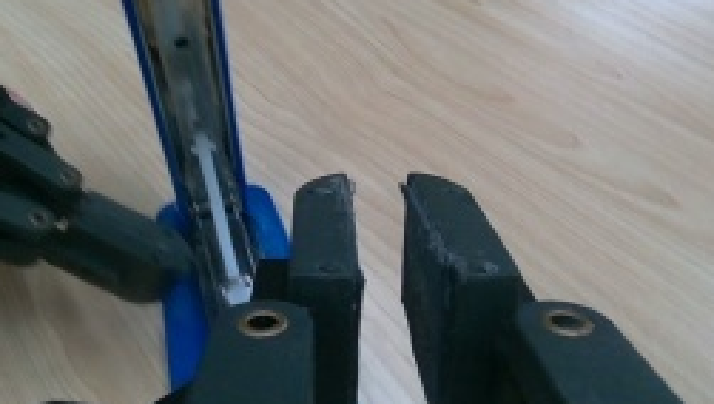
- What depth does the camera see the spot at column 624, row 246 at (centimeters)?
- 24.6 cm
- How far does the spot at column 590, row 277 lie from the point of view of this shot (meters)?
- 0.236 m
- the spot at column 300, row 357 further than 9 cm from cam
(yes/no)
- No
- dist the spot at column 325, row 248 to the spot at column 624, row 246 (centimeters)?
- 19.7 cm
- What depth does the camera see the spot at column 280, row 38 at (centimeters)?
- 34.0 cm
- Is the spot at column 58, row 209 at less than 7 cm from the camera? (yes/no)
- No
